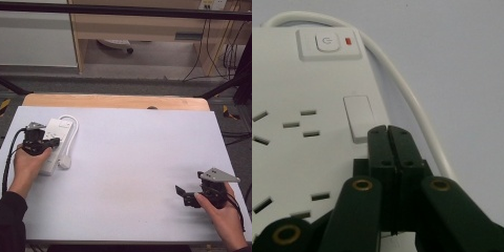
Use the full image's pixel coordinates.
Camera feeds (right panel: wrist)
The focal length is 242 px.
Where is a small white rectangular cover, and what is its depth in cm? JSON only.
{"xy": [359, 118], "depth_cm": 12.5}
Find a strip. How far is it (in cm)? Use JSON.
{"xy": [264, 150], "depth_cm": 10.9}
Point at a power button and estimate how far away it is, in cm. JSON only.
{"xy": [327, 43], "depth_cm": 14.9}
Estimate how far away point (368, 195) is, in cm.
6.7
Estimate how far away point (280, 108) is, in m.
0.12
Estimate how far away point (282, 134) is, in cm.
11.5
